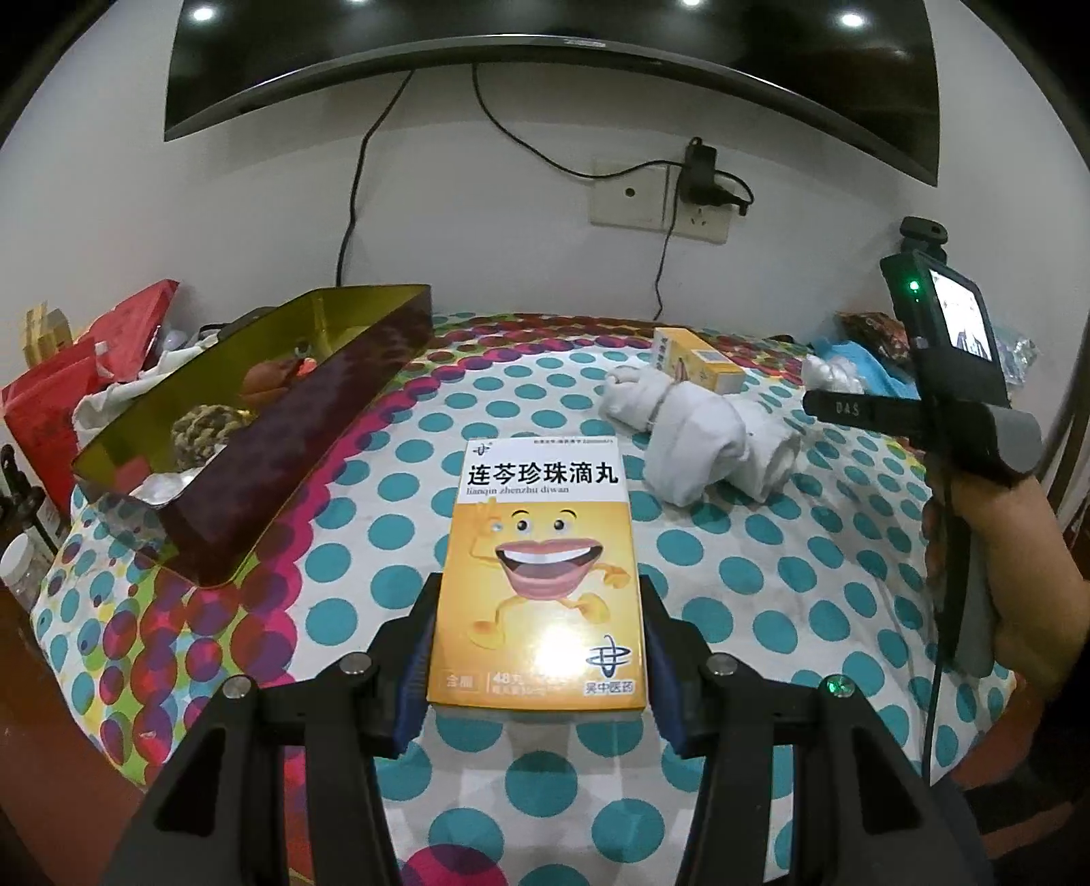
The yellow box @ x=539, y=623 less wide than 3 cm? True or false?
false
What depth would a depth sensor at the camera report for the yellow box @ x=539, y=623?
around 9.1 cm
